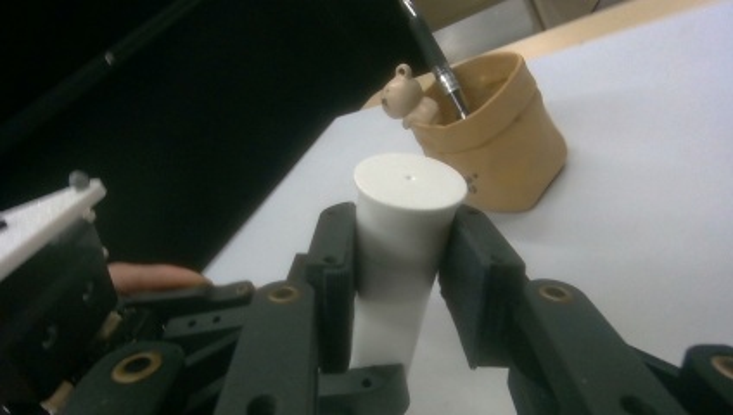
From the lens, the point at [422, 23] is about 25.0 centimetres away.
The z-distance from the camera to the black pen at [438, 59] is 24.6 centimetres.
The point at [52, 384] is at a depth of 11.9 centimetres.
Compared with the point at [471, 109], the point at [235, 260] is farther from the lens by 21.6 centimetres.
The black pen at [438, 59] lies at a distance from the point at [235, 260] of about 34.7 centimetres.
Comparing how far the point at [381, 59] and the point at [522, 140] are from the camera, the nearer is the point at [522, 140].
